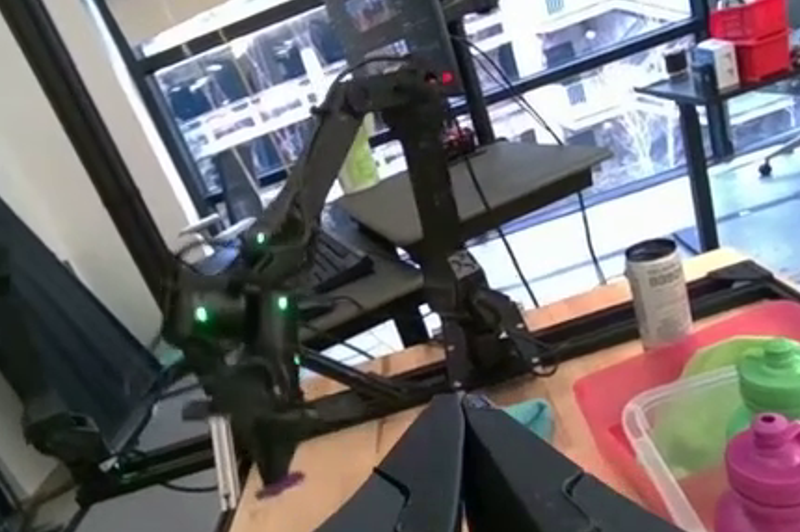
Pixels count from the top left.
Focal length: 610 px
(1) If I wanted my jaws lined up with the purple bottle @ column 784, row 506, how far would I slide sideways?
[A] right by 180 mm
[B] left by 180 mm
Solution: A
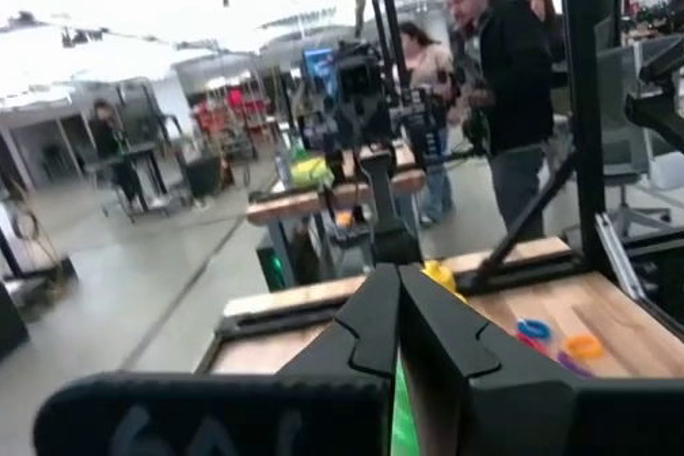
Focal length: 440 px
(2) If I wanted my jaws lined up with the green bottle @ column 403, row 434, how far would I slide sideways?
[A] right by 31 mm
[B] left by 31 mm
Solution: A
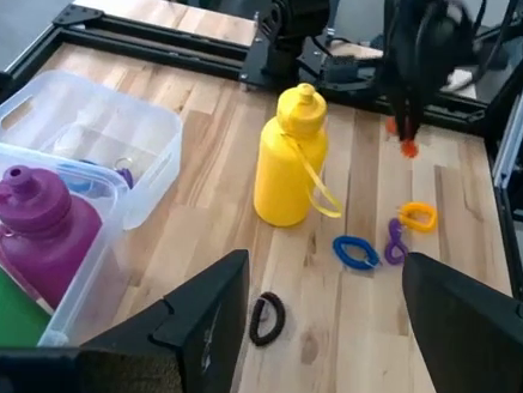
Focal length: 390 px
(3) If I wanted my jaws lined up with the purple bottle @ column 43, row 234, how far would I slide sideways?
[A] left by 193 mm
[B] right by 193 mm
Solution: A
